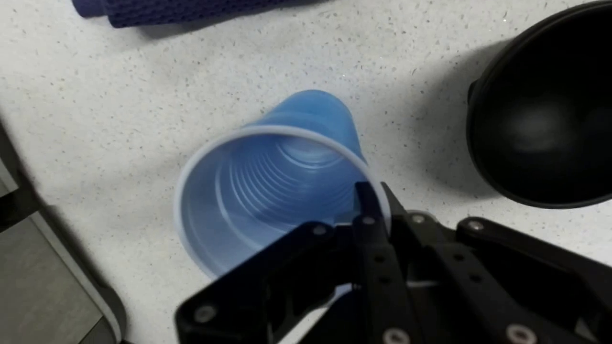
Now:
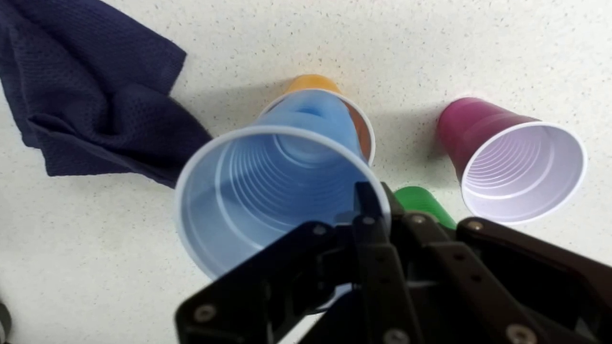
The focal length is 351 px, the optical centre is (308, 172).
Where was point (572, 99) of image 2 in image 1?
out of view
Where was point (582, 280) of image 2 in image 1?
on the gripper
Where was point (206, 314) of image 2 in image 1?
on the gripper
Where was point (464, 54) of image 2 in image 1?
out of view
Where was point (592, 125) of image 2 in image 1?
out of view
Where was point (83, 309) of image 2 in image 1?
hidden
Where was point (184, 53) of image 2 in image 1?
out of view
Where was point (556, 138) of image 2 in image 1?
out of view
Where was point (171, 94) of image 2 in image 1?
out of view
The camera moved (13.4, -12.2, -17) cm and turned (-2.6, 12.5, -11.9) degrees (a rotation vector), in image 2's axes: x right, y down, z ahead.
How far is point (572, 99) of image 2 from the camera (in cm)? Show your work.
Match in image 1: out of view, so can't triangulate
Depth by eye ≈ 36.3 cm
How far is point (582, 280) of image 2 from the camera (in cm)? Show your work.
Match in image 1: it moves with the camera, so can't triangulate
Depth by eye ≈ 9.3 cm
